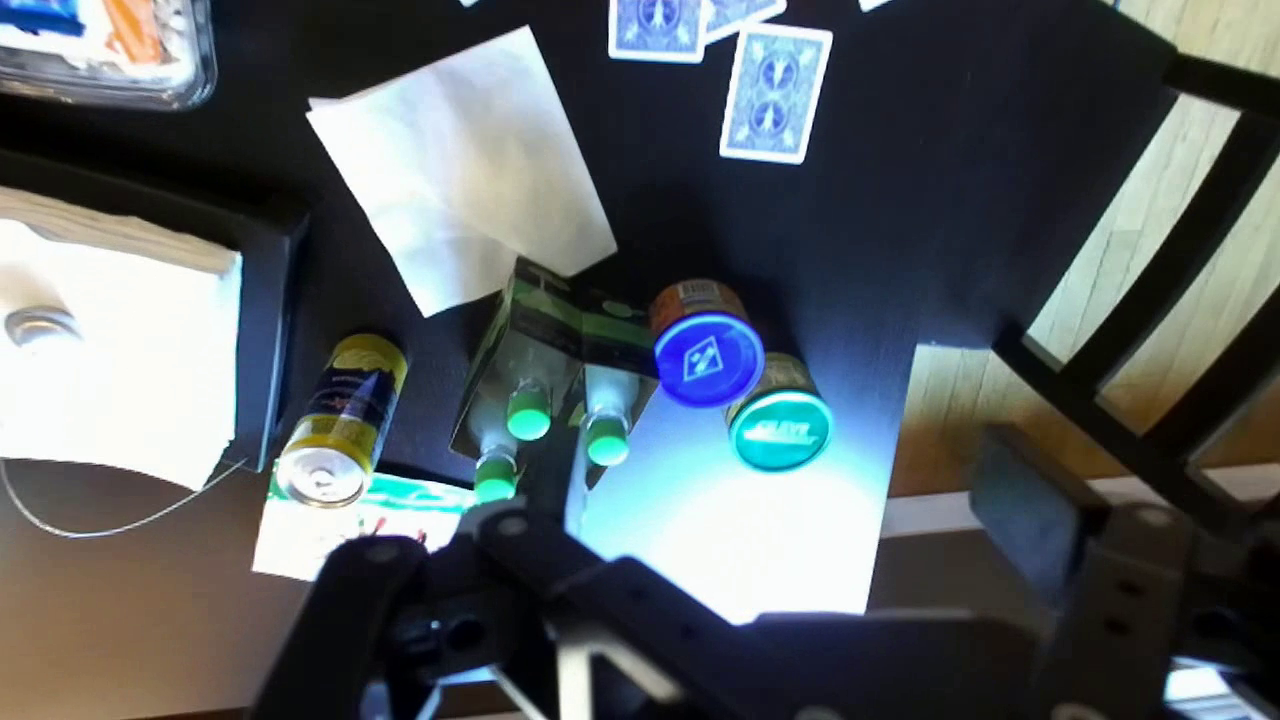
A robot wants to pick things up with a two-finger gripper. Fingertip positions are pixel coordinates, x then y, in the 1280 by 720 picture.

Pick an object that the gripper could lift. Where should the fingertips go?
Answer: [[275, 431], [391, 465]]

